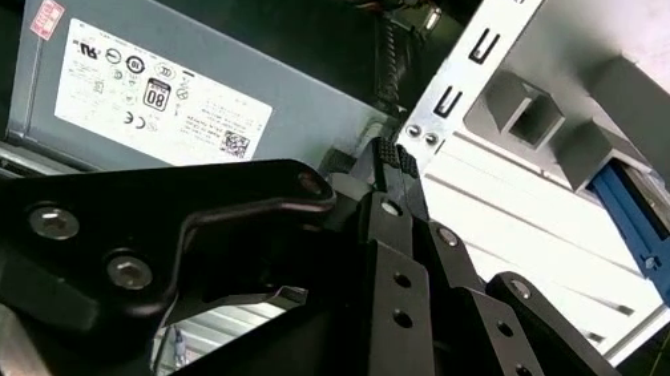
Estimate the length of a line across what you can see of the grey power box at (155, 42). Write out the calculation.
Real size ~ 17.0 cm
Opposite edges: (20, 44), (388, 39)
Apparent size = sqrt((388 - 20)**2 + (44 - 39)**2) = 368 px
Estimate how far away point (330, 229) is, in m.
0.114
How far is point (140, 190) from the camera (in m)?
0.087
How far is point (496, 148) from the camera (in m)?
0.384
